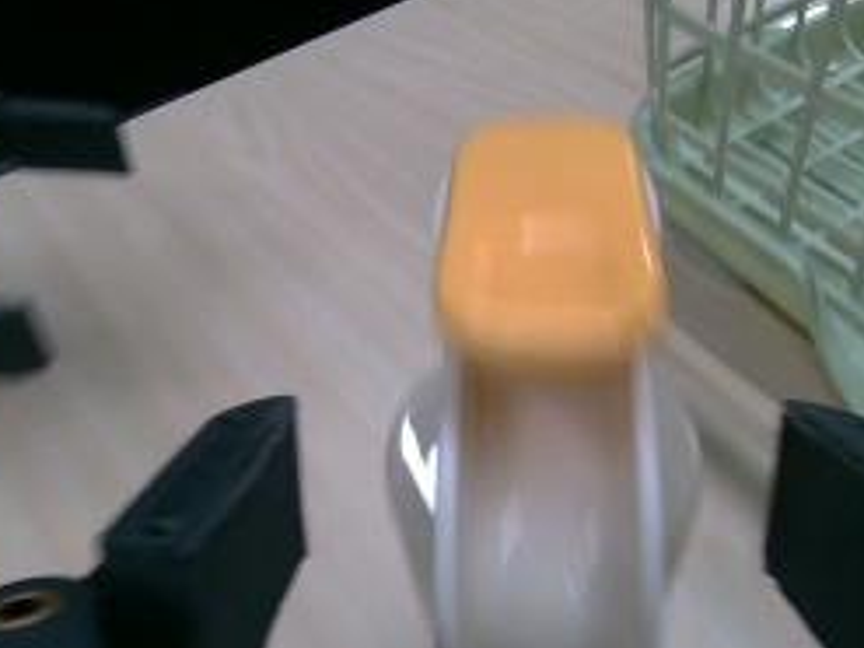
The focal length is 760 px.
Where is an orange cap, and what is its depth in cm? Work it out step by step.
Pixel: (550, 281)
Edge pixels: (442, 241), (655, 241)
Span in the image = 655 - 442 = 213 px
Real span ≈ 2.4 cm
Distance = focal length × real span / span in the image = 760 × 2.4 / 213 = 8.6 cm
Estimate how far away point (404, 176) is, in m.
0.36
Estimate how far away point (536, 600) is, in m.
0.08
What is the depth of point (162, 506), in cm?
7.2
